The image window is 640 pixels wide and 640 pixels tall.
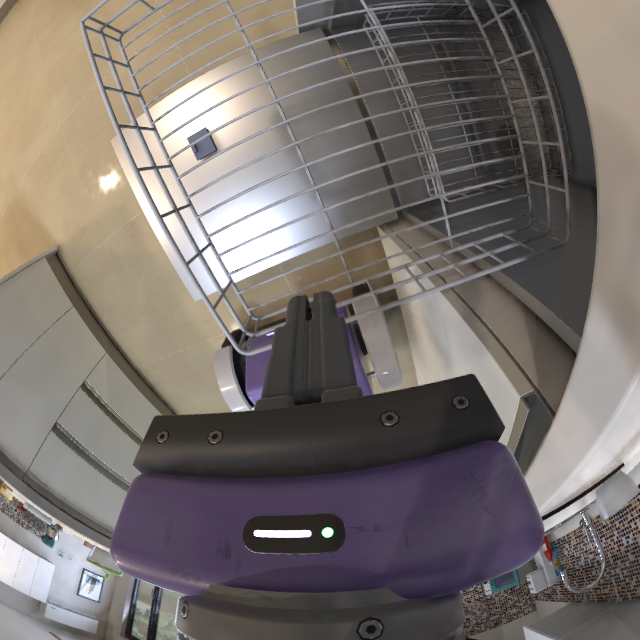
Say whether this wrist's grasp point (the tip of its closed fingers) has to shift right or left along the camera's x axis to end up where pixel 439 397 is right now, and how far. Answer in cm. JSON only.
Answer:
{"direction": "right", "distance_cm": 3.2}

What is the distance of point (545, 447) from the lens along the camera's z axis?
14.8 cm

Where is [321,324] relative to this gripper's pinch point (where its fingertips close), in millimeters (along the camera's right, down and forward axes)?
(3, 5, -38)

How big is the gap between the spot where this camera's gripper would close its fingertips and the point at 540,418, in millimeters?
227

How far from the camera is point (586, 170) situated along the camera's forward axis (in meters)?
0.407

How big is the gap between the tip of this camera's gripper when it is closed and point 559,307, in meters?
0.267

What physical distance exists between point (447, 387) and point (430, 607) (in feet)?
0.165

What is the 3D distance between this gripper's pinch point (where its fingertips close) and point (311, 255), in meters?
0.798

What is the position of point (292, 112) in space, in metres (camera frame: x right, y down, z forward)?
(-0.068, -0.514, 0.543)

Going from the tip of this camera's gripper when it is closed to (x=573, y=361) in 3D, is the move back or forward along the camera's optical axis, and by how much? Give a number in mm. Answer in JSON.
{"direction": "forward", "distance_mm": 33}

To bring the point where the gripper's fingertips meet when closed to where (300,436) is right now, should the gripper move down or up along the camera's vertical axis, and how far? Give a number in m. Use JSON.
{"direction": "down", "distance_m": 0.029}

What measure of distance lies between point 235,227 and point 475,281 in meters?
0.598

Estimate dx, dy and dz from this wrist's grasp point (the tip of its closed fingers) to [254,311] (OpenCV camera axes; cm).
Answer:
(-24.8, -3.0, 87.7)

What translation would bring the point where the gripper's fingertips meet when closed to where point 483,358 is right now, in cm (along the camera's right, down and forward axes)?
(18.9, 4.6, 11.8)

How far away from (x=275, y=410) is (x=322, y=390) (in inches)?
0.83

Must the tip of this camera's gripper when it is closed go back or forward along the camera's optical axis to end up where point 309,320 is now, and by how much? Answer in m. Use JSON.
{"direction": "back", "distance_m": 0.020}

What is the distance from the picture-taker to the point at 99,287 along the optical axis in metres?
0.942

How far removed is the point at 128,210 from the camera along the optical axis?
78.8cm

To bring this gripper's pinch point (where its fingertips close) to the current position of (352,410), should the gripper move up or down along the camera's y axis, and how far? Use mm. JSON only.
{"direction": "down", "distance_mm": 24}

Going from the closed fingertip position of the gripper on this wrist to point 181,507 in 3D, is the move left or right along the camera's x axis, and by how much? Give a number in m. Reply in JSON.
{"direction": "left", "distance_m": 0.027}
